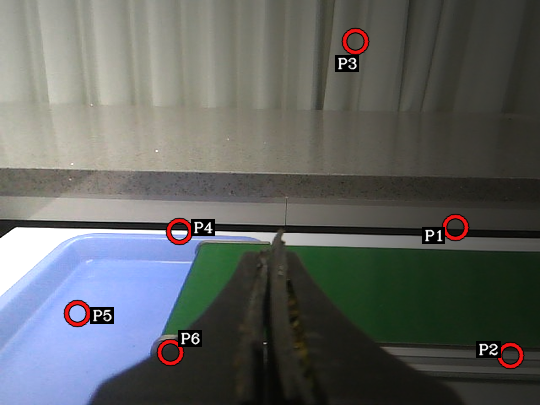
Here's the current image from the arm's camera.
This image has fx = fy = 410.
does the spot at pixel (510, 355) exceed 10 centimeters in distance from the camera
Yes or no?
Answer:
Yes.
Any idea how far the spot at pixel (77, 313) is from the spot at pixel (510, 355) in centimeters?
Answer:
39.8
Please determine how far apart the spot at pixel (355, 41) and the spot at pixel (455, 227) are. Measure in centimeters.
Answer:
67.4
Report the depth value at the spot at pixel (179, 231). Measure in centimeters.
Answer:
64.5
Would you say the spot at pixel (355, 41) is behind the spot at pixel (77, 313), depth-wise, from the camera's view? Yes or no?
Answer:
Yes.
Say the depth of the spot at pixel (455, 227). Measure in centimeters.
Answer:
63.3
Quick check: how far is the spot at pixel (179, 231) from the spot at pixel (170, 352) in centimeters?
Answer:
59.2
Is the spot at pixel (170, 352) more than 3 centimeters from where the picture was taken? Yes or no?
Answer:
Yes.
